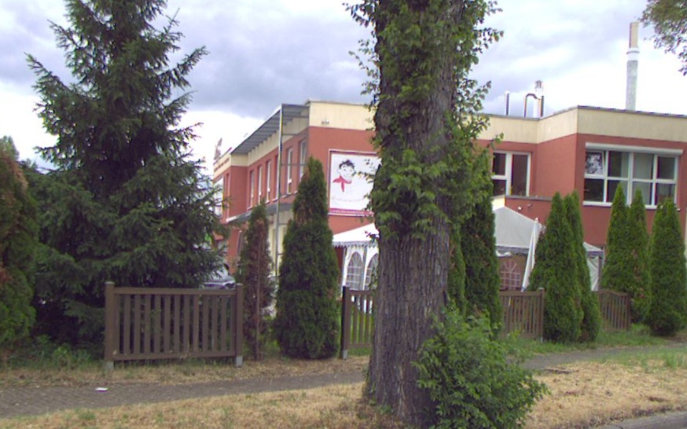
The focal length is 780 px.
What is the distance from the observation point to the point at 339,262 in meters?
12.0

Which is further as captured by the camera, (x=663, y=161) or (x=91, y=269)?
(x=663, y=161)

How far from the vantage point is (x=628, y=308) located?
18892mm

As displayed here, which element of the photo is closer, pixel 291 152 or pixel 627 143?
pixel 627 143

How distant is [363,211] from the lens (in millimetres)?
6455

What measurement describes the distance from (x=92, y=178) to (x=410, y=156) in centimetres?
678

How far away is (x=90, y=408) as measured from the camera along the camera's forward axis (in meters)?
6.64

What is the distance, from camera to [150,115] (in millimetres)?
12337

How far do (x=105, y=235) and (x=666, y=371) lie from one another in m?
8.14

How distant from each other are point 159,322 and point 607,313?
11.9m

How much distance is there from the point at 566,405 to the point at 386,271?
2852 millimetres

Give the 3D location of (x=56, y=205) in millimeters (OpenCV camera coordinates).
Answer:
(-4013, -129, 10652)

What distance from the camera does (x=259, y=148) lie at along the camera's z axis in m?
36.6

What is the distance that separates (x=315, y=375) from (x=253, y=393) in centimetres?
283

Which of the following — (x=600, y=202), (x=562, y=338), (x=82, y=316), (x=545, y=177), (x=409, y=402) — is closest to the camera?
(x=409, y=402)

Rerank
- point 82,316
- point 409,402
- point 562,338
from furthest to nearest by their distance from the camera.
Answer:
point 562,338 > point 82,316 > point 409,402

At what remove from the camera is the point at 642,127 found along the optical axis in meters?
28.2

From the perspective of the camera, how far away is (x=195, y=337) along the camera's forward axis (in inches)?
408

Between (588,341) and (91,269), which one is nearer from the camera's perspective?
(91,269)

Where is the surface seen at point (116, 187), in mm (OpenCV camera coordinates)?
(-3517, -414, 11898)

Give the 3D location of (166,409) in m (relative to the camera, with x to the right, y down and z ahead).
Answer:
(-1.56, 1.65, 6.67)

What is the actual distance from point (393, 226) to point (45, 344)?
6004mm

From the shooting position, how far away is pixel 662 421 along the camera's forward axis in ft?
28.3
